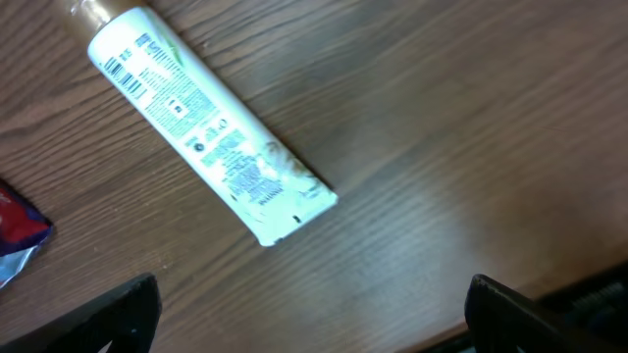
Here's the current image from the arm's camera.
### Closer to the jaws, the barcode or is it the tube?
the tube

